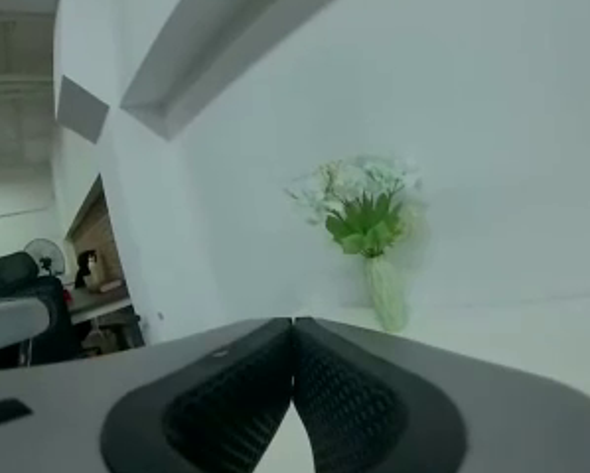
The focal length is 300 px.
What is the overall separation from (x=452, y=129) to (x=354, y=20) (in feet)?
0.86

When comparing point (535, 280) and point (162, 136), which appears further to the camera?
point (162, 136)

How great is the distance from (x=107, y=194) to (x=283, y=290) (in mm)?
968

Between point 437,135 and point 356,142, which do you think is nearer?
point 437,135

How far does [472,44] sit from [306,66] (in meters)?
0.32

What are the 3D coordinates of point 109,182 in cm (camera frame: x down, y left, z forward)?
(-20.5, 79.4, 114.4)

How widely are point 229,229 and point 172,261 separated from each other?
0.32 metres

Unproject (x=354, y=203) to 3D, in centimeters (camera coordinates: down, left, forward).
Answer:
(-4.3, -8.0, 39.6)

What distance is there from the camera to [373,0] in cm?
39.3

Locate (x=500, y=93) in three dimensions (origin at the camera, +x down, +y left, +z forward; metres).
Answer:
(-0.185, -0.286, 0.329)

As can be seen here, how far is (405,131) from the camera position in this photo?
0.45 meters

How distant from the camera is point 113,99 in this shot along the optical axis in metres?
0.94

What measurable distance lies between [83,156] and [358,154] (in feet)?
7.41

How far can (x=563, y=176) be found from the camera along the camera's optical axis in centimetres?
31.1

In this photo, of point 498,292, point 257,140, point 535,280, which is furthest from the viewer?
point 257,140

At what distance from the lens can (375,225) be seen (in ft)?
1.37

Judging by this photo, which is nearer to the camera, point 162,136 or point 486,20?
point 486,20

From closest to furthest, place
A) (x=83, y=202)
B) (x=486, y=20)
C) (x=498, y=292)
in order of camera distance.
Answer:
(x=486, y=20) < (x=498, y=292) < (x=83, y=202)

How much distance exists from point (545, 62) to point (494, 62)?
70mm

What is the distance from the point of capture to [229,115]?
749mm

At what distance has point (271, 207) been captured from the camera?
73.5 cm

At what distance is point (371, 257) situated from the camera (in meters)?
0.47

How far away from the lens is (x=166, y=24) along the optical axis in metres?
0.58
